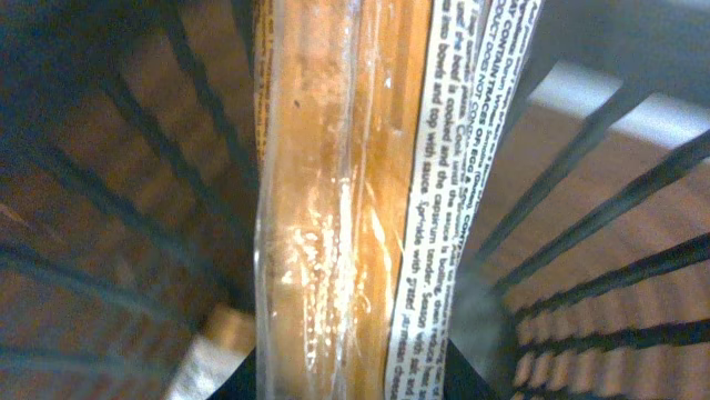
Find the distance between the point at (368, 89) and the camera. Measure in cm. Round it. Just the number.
7
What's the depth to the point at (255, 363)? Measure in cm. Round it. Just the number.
7
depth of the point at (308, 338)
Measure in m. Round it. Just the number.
0.07
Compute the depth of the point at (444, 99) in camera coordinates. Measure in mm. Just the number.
68
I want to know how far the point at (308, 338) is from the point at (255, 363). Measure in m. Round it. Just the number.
0.01
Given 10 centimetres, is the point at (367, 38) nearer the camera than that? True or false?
True
